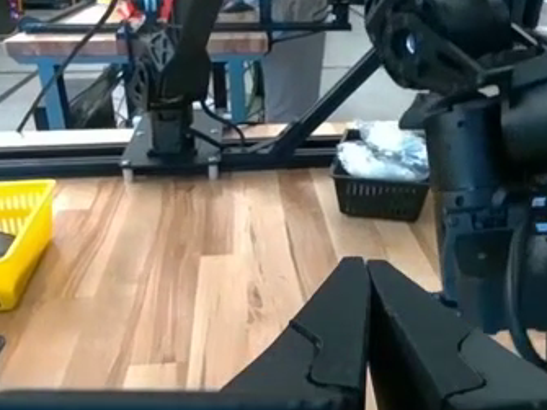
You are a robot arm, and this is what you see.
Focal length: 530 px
Question: Camera-wise, pixel <399, 404> or pixel <123, 105>, which is closer?
Answer: Pixel <399, 404>

Question: Which sits closer to the camera, pixel <299, 298> or pixel <98, 198>, in this frame?
Answer: Pixel <299, 298>

Question: So is pixel <536, 87> further from the camera than 60 cm, would you say?
Answer: No

Question: Pixel <216, 142> vs pixel <426, 391>: is the first one farther from the camera?
Answer: Yes

Question: Estimate the true distance between pixel <536, 87> and pixel <216, 142>.
Answer: 50.7 cm

